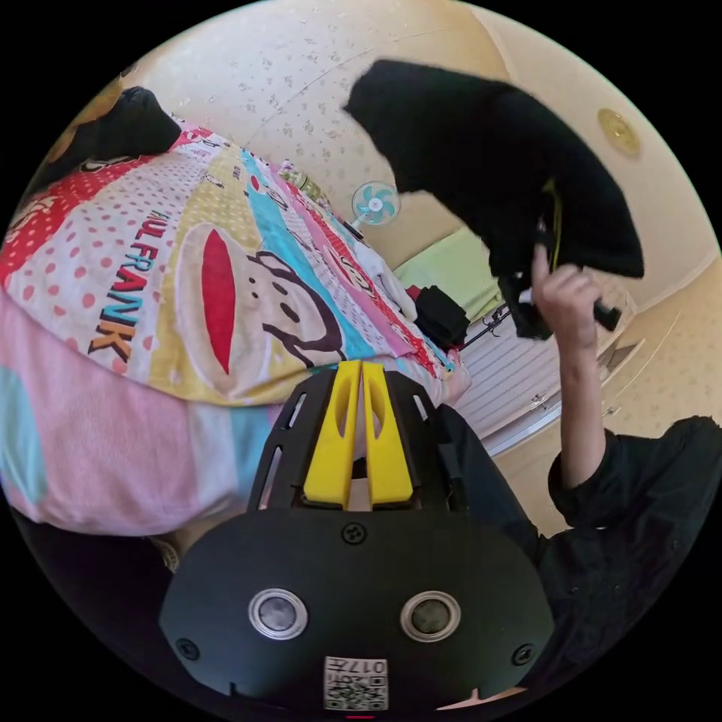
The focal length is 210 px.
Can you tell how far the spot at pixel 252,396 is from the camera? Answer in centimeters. Roughly 12.1 centimetres.
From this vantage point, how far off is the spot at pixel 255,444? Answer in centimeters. Roughly 11.2 centimetres.
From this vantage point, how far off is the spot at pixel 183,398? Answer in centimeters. Roughly 8.8 centimetres.
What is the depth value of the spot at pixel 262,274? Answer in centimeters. Roughly 19.3 centimetres.
